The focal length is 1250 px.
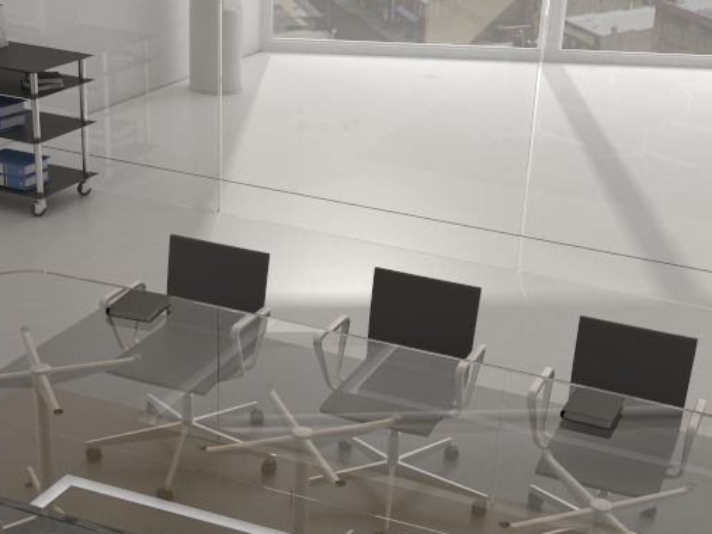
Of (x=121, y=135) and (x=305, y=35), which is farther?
(x=121, y=135)

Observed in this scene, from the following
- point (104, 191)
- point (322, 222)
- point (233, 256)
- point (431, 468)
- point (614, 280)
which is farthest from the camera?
point (104, 191)

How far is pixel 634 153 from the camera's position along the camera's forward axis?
21.3ft

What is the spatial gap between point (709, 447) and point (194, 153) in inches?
179

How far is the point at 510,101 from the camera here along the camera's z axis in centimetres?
666

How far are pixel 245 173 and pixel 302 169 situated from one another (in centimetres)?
38

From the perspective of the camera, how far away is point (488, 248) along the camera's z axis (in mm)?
6987

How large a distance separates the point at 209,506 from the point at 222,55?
4.40 metres

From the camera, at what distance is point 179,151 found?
7585 millimetres

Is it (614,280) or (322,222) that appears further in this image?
(322,222)

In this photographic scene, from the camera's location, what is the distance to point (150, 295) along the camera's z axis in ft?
14.7

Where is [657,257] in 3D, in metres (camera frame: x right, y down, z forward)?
(1.62, -0.05, 6.61)

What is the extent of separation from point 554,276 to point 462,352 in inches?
93.7

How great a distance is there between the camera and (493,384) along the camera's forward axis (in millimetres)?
4008

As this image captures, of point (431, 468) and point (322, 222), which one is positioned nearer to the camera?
point (431, 468)

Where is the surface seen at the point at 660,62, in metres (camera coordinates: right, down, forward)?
(1.55, -1.04, 6.28)

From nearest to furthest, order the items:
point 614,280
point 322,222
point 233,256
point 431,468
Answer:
point 431,468 → point 233,256 → point 614,280 → point 322,222

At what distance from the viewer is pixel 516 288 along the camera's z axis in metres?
6.72

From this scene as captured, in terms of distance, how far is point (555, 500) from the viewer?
336 centimetres

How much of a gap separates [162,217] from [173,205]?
0.71 ft

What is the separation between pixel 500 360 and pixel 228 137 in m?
2.43

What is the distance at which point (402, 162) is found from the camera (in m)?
7.03

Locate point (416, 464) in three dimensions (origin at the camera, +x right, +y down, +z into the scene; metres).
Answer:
(0.17, 0.56, 3.51)
